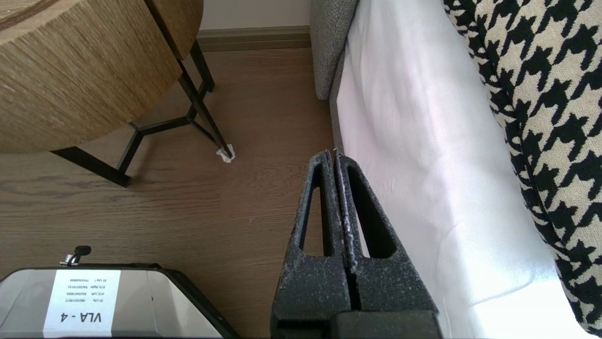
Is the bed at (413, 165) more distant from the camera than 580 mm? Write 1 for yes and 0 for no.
0
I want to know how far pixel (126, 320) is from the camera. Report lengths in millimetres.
454
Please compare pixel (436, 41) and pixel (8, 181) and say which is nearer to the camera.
pixel (436, 41)
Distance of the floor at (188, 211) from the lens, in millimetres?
770
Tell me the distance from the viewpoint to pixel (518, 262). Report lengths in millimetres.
191
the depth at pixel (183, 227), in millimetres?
762
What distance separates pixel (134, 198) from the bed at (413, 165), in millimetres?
749
